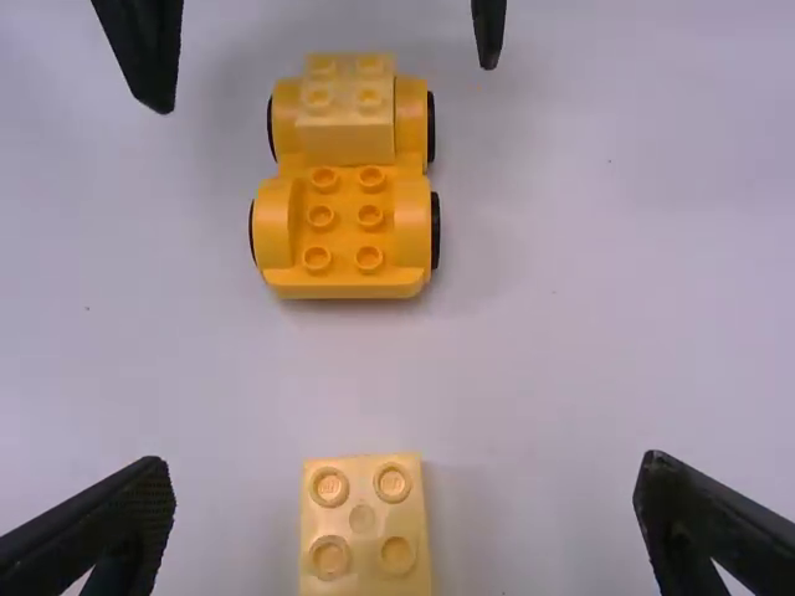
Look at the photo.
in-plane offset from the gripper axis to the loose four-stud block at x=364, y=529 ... left 0.9 cm and down 3.0 cm
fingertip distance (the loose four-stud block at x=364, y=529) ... 3.4 cm
